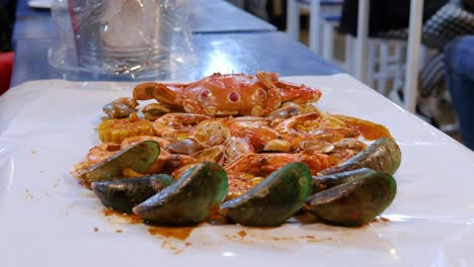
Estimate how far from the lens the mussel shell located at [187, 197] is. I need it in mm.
As far as I can tell, the mussel shell located at [187, 197] is 980 mm from the camera.
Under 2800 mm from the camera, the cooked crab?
yep
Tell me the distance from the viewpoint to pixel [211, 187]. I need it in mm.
Measured from the camera, pixel [211, 187] is 993 mm away.
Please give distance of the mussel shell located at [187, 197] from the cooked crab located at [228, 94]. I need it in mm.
The straight-line distance between the mussel shell located at [187, 197] and the cooked crab located at [228, 94] is 399 mm.
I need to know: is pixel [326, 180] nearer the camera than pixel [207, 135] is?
yep
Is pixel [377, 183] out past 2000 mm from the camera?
nope
